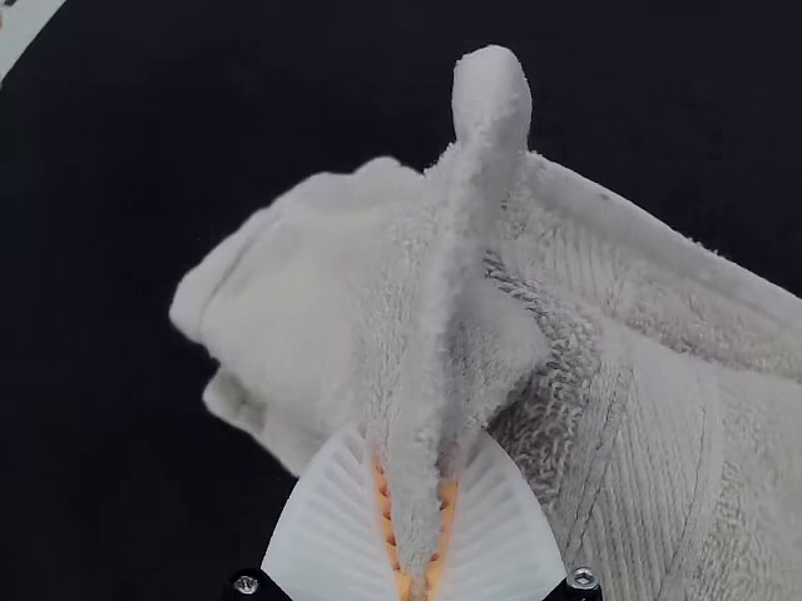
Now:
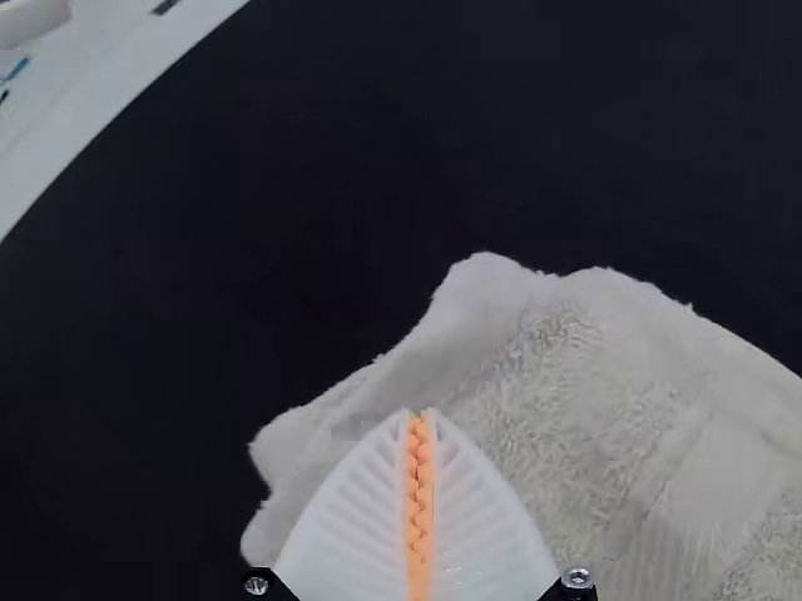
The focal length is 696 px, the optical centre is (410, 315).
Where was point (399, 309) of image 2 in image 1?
[216, 209]
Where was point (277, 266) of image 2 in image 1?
[126, 196]
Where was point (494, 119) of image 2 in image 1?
[280, 50]
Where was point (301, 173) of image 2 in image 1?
[137, 120]
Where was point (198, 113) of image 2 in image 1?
[53, 87]
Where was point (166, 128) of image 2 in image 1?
[29, 105]
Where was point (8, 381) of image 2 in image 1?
out of view
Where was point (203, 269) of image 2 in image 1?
[72, 212]
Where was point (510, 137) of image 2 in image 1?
[292, 61]
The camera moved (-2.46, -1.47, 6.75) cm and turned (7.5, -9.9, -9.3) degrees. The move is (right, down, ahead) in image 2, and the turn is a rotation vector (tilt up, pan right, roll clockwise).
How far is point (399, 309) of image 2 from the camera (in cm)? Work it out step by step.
Same point in image 1: (216, 209)
Lens distortion: too large to triangulate
Estimated depth ~ 23.9 cm
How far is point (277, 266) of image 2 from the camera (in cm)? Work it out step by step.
Same point in image 1: (126, 196)
Lens distortion: too large to triangulate
Estimated depth ~ 28.0 cm
